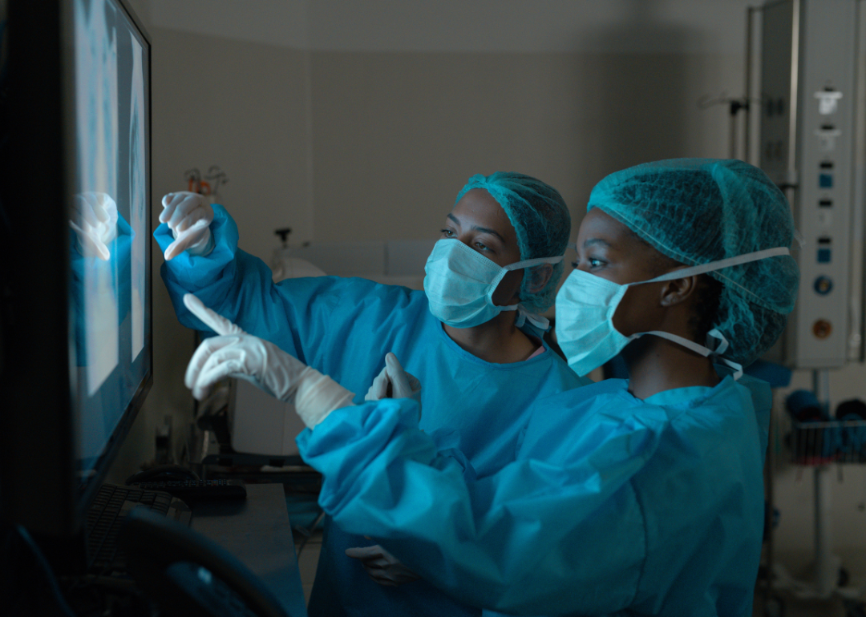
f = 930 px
> What's farther from the viewpoint: the white surgical glove at pixel x=260, y=368 or the surgical face mask at pixel x=601, y=307?
surgical face mask
> Give an estimate of the overall length of the surgical face mask at pixel x=601, y=307. Measure in centimetres. Number only.
27.6
> What's the depth to the green surgical hair net at pixel x=714, y=233 (centimetres)? Number only.
98.2
